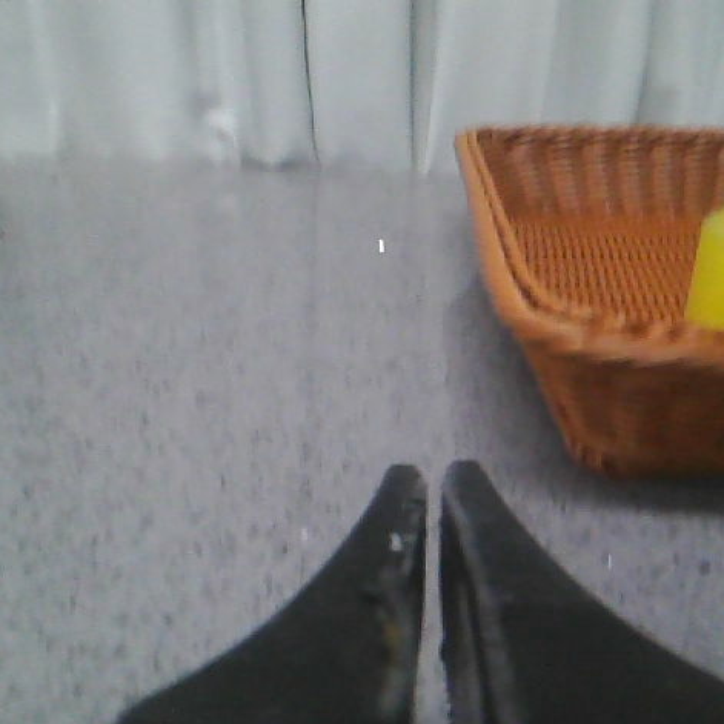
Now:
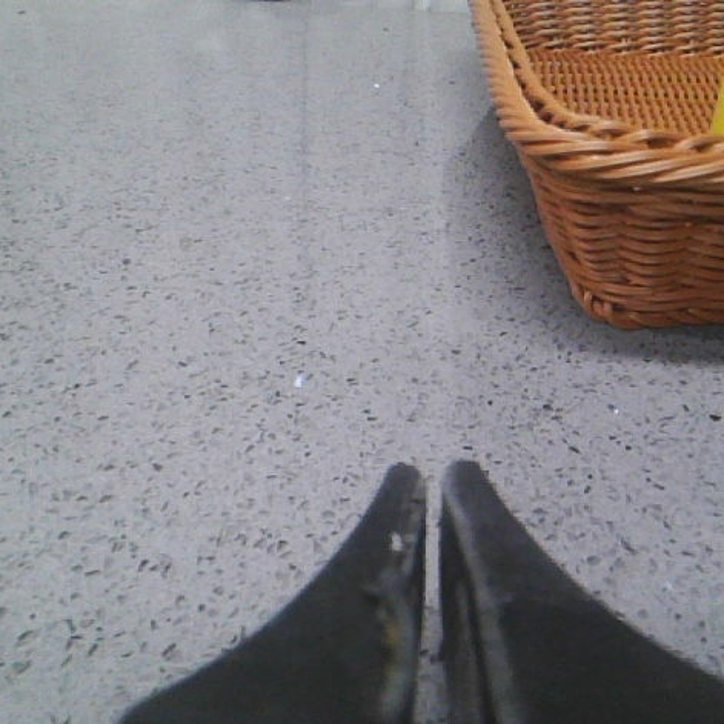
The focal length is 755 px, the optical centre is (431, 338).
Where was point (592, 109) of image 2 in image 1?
[580, 274]
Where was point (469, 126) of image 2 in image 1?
[466, 282]
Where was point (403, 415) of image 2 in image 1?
hidden
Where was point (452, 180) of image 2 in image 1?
[451, 336]
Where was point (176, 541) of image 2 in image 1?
hidden
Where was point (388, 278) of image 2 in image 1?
[391, 432]
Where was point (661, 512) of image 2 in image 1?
hidden
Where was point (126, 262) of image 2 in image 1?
[146, 419]
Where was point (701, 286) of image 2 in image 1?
[684, 441]
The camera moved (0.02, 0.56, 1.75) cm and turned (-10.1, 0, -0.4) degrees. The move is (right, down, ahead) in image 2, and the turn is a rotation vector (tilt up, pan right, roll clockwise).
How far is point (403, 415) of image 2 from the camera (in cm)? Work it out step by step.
Same point in image 1: hidden, so can't triangulate
Estimated depth: about 20.1 cm
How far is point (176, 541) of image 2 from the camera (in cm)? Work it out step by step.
Same point in image 1: hidden, so can't triangulate
Estimated depth: about 16.4 cm
